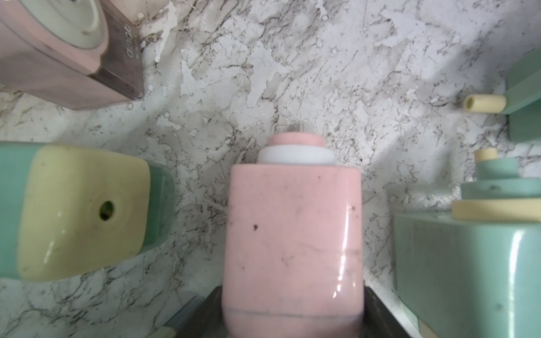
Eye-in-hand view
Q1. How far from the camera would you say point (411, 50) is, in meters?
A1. 0.151 meters.

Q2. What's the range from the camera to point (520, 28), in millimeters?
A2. 141 millimeters.

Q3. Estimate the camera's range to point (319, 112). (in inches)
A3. 6.1 inches.

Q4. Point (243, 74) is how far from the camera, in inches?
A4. 6.6 inches.

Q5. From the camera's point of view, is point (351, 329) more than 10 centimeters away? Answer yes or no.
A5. No.

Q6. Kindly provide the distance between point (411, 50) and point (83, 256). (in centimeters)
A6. 22.4 centimeters.

